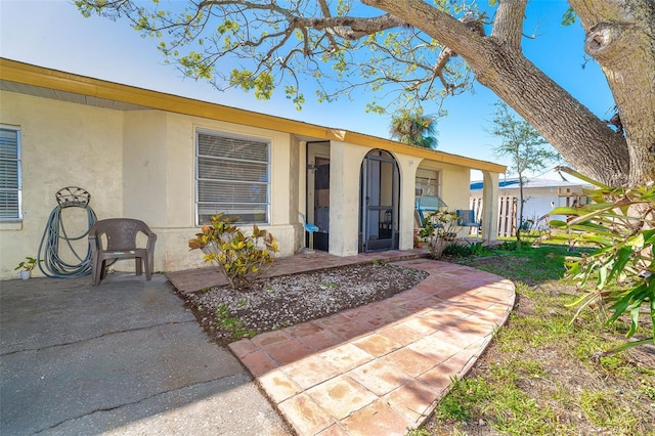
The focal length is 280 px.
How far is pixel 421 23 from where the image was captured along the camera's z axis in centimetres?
255

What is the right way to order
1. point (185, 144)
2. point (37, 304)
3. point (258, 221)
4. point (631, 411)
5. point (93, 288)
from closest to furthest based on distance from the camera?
point (631, 411) < point (37, 304) < point (93, 288) < point (185, 144) < point (258, 221)

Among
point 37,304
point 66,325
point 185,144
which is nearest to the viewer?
point 66,325

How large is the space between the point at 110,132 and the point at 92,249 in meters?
2.22

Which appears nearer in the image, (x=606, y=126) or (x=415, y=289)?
(x=606, y=126)

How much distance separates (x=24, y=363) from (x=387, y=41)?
8.50m

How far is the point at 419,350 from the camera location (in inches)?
99.3

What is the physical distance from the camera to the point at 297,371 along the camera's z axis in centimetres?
219

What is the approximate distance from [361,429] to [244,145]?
17.6ft

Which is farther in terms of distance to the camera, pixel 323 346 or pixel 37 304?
pixel 37 304

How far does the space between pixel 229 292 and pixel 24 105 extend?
4391 mm

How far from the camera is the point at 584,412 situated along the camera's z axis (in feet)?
5.84

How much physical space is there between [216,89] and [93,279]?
178 inches

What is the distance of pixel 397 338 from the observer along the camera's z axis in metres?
2.75

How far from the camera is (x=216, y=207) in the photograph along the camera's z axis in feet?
18.4

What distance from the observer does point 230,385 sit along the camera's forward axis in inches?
80.5

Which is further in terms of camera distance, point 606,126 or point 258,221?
point 258,221

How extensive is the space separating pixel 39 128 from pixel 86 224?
5.44ft

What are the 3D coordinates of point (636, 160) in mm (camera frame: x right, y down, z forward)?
(1948, -365, 1760)

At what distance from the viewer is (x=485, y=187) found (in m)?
10.6

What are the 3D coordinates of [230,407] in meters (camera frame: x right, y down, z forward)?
(-0.63, 1.24, 1.82)

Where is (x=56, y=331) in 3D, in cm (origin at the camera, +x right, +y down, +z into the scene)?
(-268, 112, 276)

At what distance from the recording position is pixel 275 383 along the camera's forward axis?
2.04 meters
